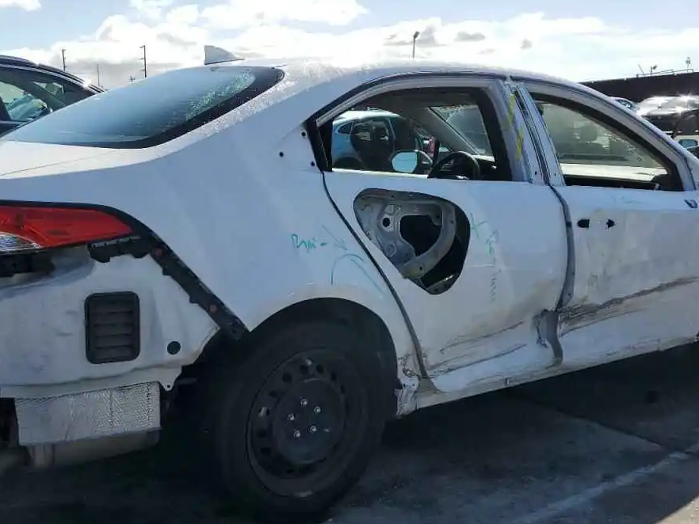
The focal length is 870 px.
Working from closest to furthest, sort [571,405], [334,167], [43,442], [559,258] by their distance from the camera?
[43,442], [334,167], [559,258], [571,405]

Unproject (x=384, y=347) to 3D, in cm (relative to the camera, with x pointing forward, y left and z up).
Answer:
(332, -13, -33)

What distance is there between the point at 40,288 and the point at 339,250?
1.04m

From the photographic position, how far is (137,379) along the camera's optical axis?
2.73 m

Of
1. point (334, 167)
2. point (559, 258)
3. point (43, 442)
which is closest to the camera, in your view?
point (43, 442)

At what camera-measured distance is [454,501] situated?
3.48m

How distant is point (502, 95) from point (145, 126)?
5.25 feet

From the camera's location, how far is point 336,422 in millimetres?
3216

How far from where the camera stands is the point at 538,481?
12.2 ft

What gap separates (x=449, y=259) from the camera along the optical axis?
3493 millimetres

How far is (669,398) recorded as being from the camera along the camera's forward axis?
4827mm

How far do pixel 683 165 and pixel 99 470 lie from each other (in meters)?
3.32

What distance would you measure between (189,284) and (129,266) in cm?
20

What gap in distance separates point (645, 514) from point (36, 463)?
2297mm

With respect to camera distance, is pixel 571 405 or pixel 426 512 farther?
pixel 571 405

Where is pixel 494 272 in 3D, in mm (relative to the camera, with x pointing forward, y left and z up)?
(3581, -589, -45)

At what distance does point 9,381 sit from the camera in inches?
101

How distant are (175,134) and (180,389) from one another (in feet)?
2.91

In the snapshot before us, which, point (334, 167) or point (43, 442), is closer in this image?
point (43, 442)

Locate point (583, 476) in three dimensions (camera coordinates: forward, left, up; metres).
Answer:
(3.78, -1.01, -0.93)

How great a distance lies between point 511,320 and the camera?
3762 mm

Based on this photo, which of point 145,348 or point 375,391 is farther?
point 375,391

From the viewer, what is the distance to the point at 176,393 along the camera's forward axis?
9.68 feet
